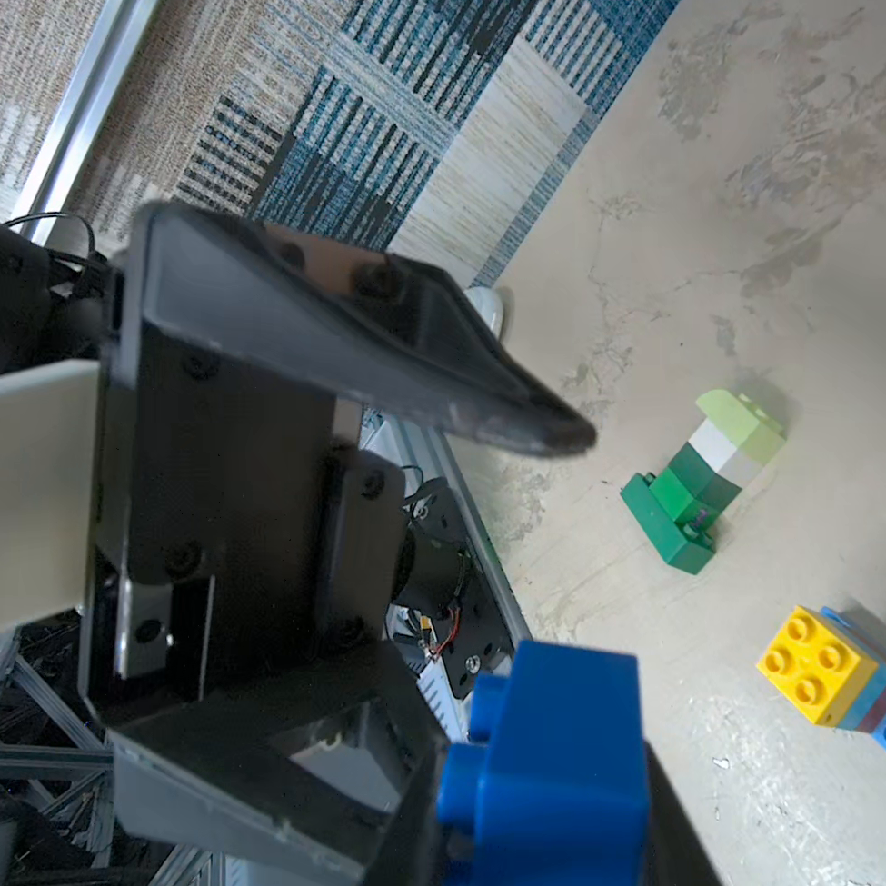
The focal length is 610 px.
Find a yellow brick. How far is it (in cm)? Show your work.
Pixel: (819, 669)
Opposite edges: (789, 700), (840, 636)
Size in the image = √((840 - 789)² + (700 - 636)²) = 82 px
Actual size ≈ 3.1 cm
Distance from the camera = focal length × actual size / size in the image = 610 × 3.1 / 82 = 23.1 cm
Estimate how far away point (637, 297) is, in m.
0.516
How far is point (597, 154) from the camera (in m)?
0.632
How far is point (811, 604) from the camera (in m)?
0.331
